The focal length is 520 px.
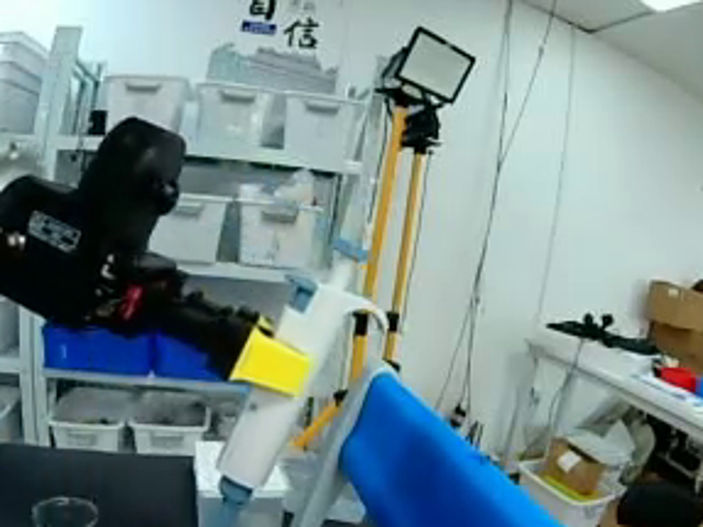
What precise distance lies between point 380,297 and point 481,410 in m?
0.925

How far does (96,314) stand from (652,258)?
3469 mm

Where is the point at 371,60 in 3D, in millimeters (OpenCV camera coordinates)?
(96, -1010, 2413)

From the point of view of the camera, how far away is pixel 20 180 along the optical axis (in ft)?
0.774

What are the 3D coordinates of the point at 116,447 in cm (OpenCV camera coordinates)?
(-90.8, 66.9, 174.0)

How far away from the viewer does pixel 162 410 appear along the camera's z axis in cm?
204.1

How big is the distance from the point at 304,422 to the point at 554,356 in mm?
1207

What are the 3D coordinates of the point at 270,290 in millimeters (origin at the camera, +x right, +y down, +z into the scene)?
(-374, 120, 2379)

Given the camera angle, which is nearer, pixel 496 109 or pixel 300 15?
pixel 300 15

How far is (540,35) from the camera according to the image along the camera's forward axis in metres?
2.647

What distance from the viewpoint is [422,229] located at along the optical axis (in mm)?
2542

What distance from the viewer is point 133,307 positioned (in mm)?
230

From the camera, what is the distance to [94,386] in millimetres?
2042

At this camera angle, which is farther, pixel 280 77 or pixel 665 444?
pixel 665 444

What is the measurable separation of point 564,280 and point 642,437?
3.396 ft

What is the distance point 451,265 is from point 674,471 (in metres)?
1.948

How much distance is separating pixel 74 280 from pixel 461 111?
255.3 cm

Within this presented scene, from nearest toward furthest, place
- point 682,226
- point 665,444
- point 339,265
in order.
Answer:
point 339,265, point 665,444, point 682,226

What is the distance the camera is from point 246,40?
7.395 ft

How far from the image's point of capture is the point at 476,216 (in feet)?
8.575

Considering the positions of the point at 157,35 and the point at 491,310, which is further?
the point at 491,310

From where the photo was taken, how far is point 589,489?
1864 millimetres

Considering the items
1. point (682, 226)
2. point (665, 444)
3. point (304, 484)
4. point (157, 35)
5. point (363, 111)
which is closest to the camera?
point (304, 484)
